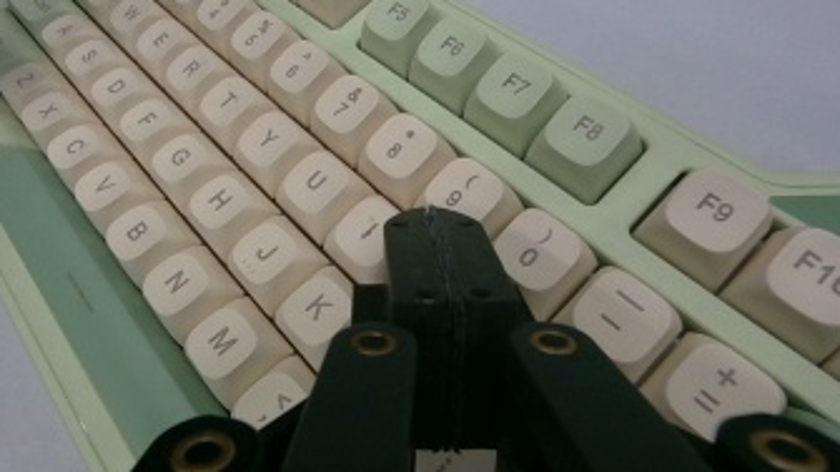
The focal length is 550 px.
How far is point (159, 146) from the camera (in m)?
0.142
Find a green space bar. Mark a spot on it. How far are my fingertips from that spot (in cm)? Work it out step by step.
Where the fingertips would meet: pixel (423, 249), depth ≈ 11.2 cm
Green space bar: pixel (149, 387), depth ≈ 11.2 cm
Ahead = object depth - fingertip depth = 11.2 - 11.2 = 0.0 cm
Right of the fingertips ≈ -5.6 cm
Down from the fingertips ≈ 2.8 cm
Straight-line distance = √(ahead² + right² + down²) = √(0.0² + (-5.6)² + 2.8²) = 6.3 cm
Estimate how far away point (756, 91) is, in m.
0.154
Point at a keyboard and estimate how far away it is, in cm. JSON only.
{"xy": [219, 94], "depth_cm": 14.5}
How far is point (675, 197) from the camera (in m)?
0.102
